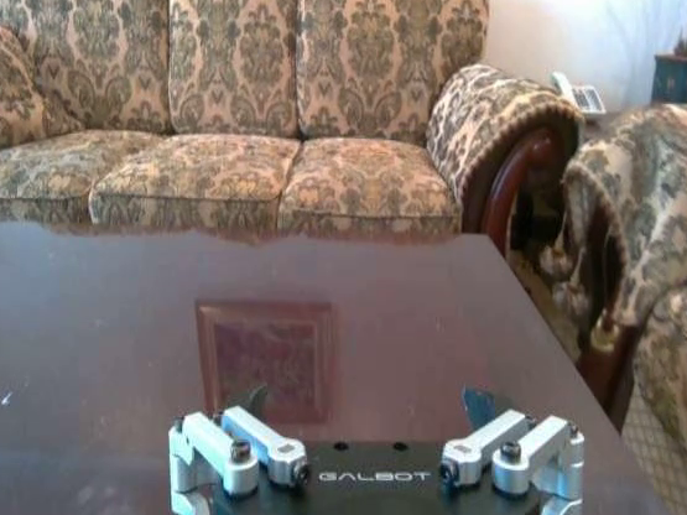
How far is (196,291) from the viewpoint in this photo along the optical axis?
65.1cm

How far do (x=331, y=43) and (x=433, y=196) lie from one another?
2.414 ft

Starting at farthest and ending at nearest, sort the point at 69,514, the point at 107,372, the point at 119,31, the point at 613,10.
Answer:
the point at 613,10
the point at 119,31
the point at 107,372
the point at 69,514

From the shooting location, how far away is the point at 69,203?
1.181 metres

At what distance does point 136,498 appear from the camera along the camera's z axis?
14.32 inches

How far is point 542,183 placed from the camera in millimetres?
1173

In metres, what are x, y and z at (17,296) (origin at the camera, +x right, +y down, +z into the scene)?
(-0.512, 0.046, 0.624)

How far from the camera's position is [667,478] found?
31.02 inches

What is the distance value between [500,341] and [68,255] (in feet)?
2.475

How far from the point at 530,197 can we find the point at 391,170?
0.431m

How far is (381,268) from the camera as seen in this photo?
72.6cm

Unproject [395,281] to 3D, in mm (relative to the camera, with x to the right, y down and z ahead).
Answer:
(87, 30, 685)

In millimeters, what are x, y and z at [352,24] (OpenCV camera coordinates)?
(33, -695, 1607)

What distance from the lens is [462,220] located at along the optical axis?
1191 mm

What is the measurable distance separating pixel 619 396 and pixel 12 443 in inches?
44.98

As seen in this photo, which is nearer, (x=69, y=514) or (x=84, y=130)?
(x=69, y=514)

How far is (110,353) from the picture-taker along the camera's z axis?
20.66 inches

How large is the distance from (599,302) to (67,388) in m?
1.198

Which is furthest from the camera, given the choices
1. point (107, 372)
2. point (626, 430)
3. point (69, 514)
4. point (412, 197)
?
point (412, 197)

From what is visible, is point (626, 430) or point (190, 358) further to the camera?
point (626, 430)

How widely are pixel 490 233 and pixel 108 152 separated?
130.1cm

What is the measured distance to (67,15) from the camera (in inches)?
63.68

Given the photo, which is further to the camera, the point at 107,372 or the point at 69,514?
the point at 107,372
